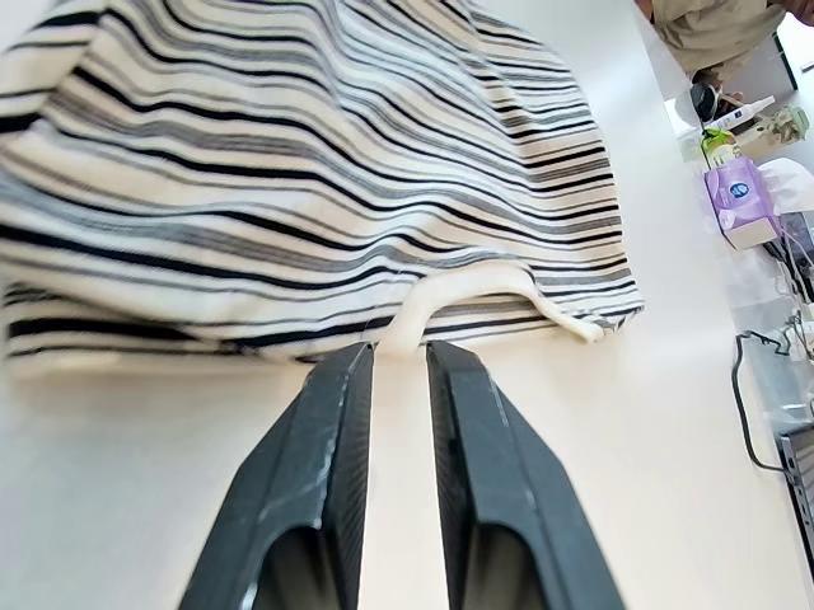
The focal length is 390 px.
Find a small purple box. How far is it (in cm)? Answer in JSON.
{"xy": [738, 205], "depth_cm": 61.3}
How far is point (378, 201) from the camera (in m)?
0.168
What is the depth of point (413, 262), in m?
0.171
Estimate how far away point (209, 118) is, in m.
0.131
